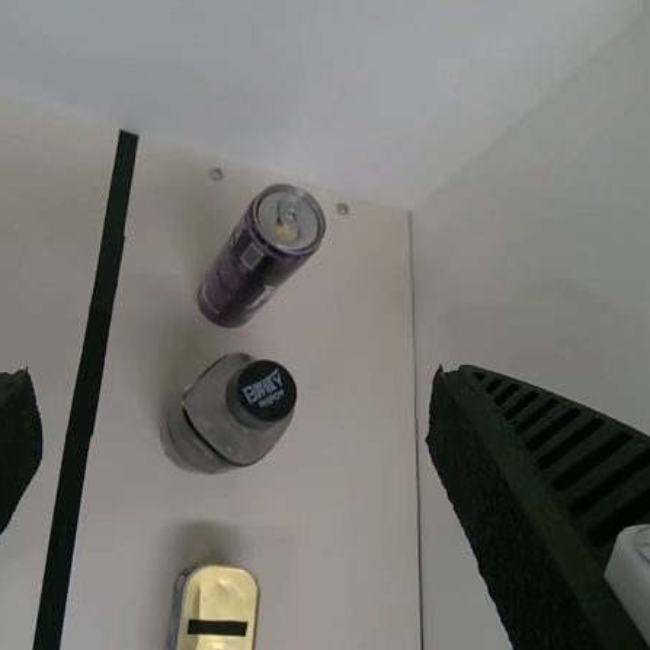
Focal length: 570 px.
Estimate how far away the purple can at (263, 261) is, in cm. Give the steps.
Real span ≈ 5.1 cm
Endpoints: (233, 231), (284, 281)
Span in pixels = sqrt((284 - 233)^2 + (281 - 231)^2) = 71 px
Depth = focal length * real span / span in pixels = 570 * 5.1 / 71 = 40.9 cm
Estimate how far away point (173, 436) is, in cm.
40.9
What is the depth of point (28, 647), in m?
0.391
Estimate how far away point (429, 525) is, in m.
0.522
